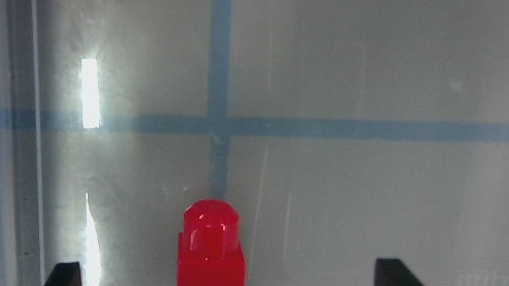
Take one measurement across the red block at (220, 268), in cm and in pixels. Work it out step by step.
Real size ≈ 3.5 cm
Edge pixels: (178, 267), (246, 269)
Size in pixels = √((246 − 178)² + (269 − 267)²) = 68 px
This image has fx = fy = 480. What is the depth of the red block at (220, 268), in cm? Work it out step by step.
Distance from the camera = focal length × real size ÷ size in pixels = 480 × 3.5 ÷ 68 = 24.7 cm
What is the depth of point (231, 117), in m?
0.262
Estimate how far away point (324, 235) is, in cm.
27.4
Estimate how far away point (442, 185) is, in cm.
26.8
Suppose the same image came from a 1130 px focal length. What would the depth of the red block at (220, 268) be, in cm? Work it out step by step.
Distance from the camera = focal length × real size ÷ size in pixels = 1130 × 3.5 ÷ 68 = 58.2 cm
